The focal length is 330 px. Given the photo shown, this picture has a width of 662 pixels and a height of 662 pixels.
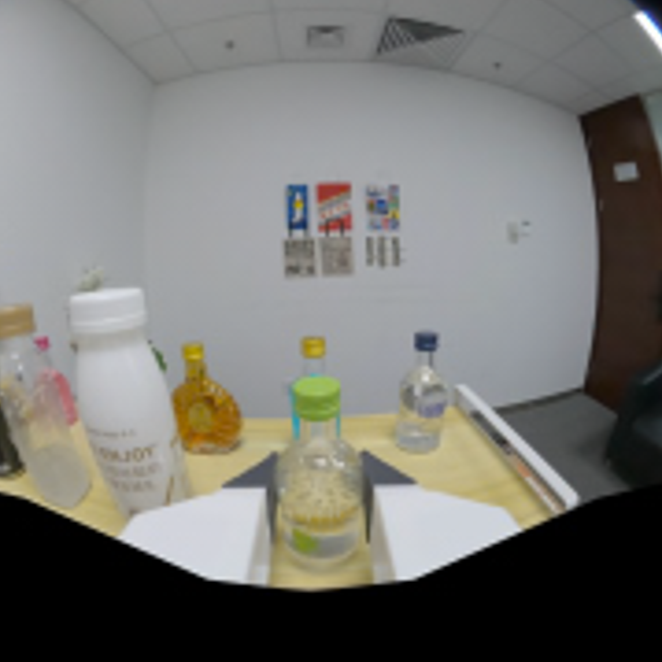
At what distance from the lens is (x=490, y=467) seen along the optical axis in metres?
0.22

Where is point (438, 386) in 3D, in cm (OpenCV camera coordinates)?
(8.4, 4.5, 24.2)

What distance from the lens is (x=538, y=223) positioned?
194.0 centimetres

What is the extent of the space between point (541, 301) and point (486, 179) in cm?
100.1

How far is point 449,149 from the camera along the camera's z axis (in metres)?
1.79

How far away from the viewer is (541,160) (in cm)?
183.0

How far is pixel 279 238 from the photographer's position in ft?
6.07

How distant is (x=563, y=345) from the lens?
7.169 ft

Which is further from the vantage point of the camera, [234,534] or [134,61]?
[134,61]

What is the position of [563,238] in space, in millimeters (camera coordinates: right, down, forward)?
(1867, -672, 1980)

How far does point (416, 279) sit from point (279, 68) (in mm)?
1688

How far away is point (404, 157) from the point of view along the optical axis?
5.863ft

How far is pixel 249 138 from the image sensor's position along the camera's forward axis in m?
1.69

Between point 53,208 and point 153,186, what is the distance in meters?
0.91

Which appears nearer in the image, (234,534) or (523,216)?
(234,534)

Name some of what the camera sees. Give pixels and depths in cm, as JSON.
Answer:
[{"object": "green-capped bottle", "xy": [319, 482], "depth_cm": 12.7}, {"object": "white bottle", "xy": [123, 404], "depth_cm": 12.0}]

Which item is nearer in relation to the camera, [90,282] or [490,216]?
[90,282]

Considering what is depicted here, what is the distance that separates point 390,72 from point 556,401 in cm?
294.4
